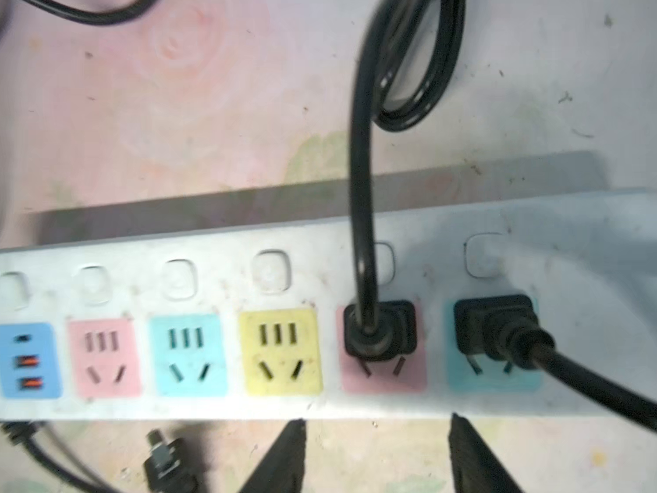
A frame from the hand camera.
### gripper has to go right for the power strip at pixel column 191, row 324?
No.

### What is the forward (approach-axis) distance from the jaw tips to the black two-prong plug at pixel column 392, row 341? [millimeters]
18 millimeters.

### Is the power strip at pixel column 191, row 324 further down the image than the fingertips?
No.

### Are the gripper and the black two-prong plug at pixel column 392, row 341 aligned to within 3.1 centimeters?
Yes.

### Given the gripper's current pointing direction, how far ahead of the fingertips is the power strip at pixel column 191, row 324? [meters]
0.036 meters.

